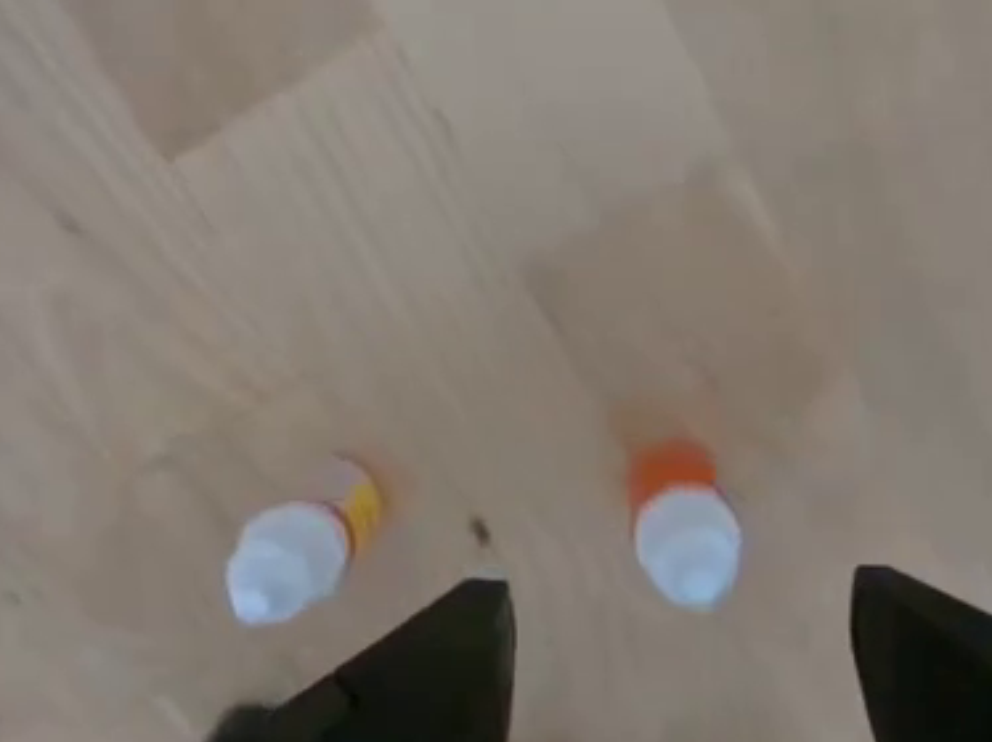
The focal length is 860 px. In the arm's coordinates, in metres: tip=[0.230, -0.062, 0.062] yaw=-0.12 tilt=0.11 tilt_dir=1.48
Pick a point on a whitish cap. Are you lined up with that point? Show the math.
Whitish cap: at (290, 557)
Going straight down, the gripper lands at: (662, 496)
Offset right in the image ≈ -0.062 m
Offset up in the image ≈ -0.006 m
Image right, in the arm's axes = (cos(yaw), sin(yaw)) = (cos(-0.12), sin(-0.12)) = (0.993, -0.120)
Image up, in the arm's axes = (-sin(yaw), cos(yaw)) = (0.120, 0.993)
Move = offset right · image right + offset up · image up = -0.062 · (0.993, -0.120) + (-0.006) · (0.120, 0.993) = (-0.062, 0.001) m
Goal = tip + move = (0.230, -0.062) + (-0.062, 0.001) = (0.168, -0.061) m
Distance to move = √((-0.062)² + 0.001²) = 0.062 m
Lined up (within 0.02 m)? 0.062 ≥ 0.02, so no
